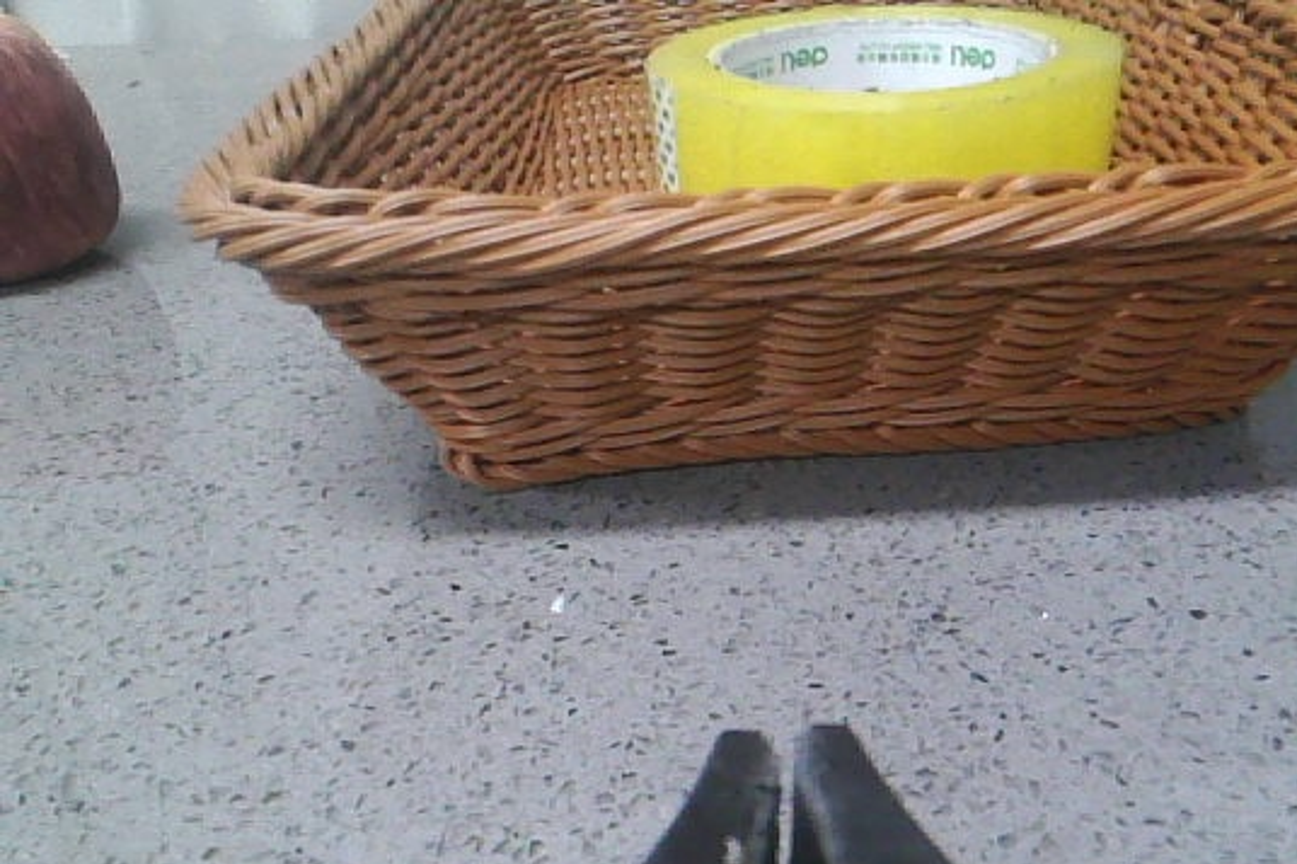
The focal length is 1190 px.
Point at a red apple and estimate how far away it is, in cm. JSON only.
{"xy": [56, 163], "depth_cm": 33.2}
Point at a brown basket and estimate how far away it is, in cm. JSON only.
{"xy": [632, 320], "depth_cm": 20.9}
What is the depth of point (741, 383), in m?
0.228
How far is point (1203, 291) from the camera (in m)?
0.215
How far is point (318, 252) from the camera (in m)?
0.187
